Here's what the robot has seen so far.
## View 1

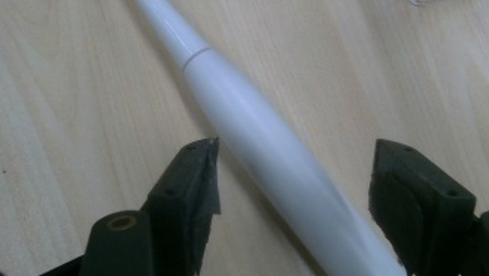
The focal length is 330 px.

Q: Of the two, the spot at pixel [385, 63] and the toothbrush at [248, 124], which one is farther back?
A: The spot at pixel [385, 63] is further away.
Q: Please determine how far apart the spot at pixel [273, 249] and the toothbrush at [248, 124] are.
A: About 5.6 cm, straight-line.
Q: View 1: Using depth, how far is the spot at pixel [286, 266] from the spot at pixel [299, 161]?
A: Estimated: 4.8 cm.
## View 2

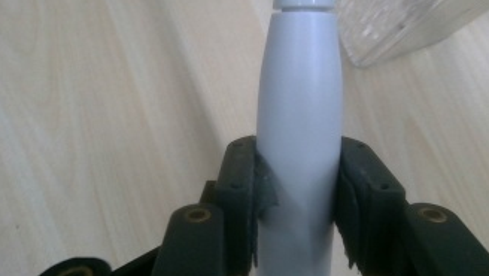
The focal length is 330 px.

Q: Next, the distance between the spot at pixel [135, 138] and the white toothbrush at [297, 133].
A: About 12.0 cm, straight-line.
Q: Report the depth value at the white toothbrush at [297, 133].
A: About 8.5 cm from the camera.
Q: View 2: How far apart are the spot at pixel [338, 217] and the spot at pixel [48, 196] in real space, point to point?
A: Best guess: 15.0 cm.
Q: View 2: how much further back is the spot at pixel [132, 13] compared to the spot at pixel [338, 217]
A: Approximately 10.4 cm.
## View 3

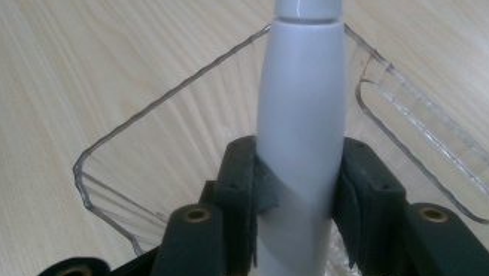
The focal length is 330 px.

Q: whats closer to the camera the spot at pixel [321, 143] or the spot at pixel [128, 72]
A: The spot at pixel [321, 143] is closer to the camera.
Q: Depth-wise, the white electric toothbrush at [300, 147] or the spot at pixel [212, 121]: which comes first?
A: the white electric toothbrush at [300, 147]
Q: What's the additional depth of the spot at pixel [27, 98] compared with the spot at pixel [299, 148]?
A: That's about 15.9 cm.
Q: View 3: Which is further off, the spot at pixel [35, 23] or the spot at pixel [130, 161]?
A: My answer is the spot at pixel [35, 23].
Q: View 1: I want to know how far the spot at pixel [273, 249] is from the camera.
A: Its depth is about 13.7 cm.
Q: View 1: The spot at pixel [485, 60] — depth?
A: Looks like 16.7 cm.
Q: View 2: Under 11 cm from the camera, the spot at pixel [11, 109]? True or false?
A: false
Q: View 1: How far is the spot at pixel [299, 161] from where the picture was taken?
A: The camera is 12.2 cm from the spot at pixel [299, 161].
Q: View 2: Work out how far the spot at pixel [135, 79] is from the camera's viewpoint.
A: Estimated at 18.6 cm.
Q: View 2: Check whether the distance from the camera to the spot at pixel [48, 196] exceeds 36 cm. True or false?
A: false
